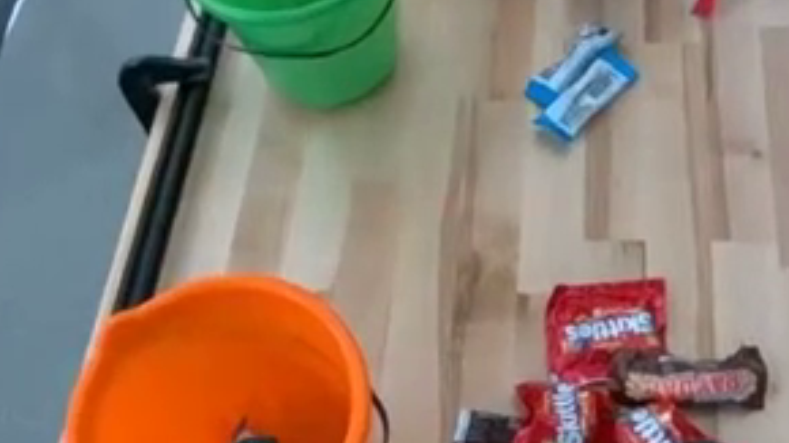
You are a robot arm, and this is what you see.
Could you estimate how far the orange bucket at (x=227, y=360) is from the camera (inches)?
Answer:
21.5 inches
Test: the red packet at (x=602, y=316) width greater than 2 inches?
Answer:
yes
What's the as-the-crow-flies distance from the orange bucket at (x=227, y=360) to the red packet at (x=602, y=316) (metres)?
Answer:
0.248 metres
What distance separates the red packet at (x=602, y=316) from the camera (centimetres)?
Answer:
59.0 centimetres
